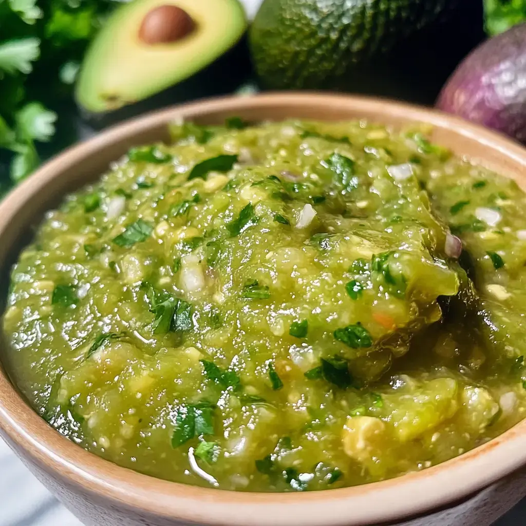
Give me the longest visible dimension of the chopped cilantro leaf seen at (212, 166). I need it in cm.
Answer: My estimate is 1.6 centimeters.
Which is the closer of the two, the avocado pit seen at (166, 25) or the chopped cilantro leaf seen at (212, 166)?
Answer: The closer one is the chopped cilantro leaf.
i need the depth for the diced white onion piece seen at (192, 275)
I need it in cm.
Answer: I'd say 25.7 centimeters.
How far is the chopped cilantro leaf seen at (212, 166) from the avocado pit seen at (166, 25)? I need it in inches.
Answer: Close to 4.5 inches.
